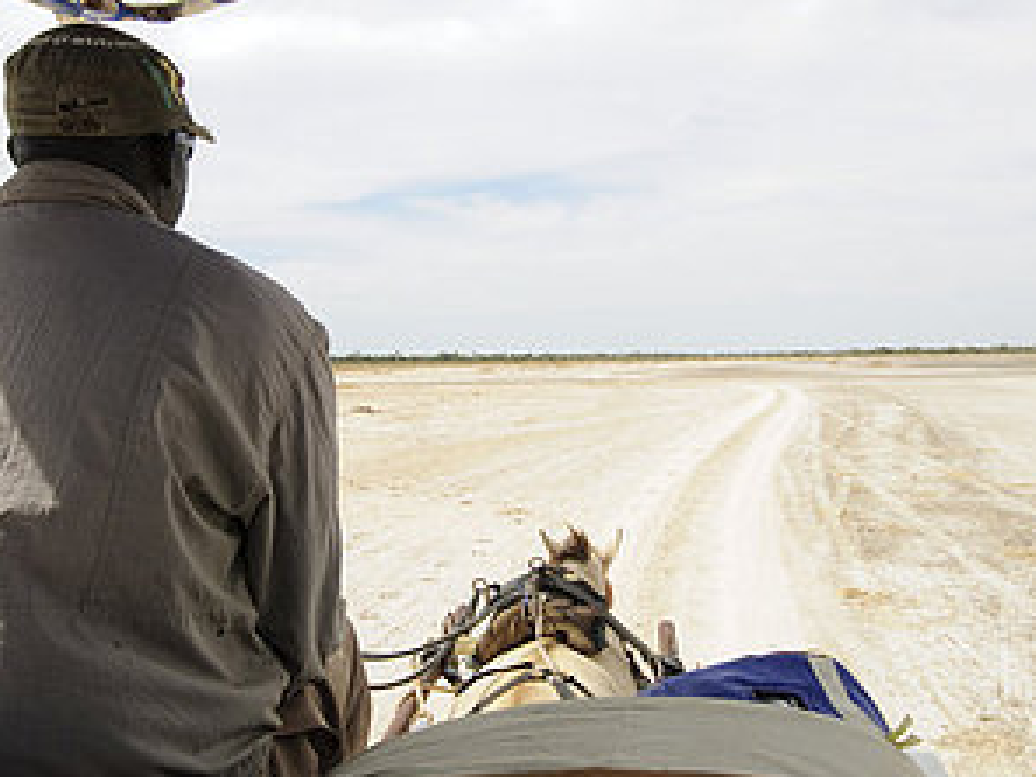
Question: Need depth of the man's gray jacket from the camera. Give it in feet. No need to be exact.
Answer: 4

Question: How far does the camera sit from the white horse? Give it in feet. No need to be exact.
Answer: 8

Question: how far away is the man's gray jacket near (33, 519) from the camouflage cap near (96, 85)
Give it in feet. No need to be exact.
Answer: 2

